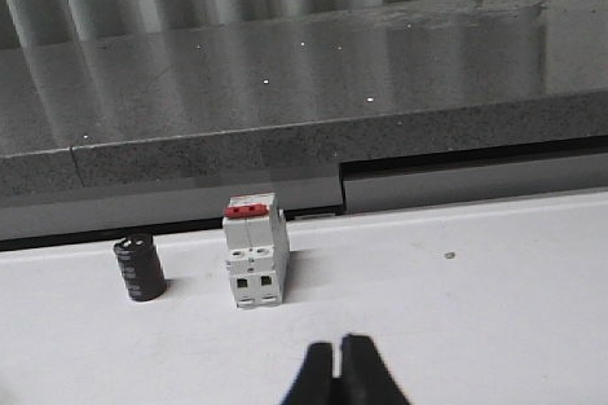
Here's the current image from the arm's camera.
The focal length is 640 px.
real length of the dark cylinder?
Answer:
about 5.3 centimeters
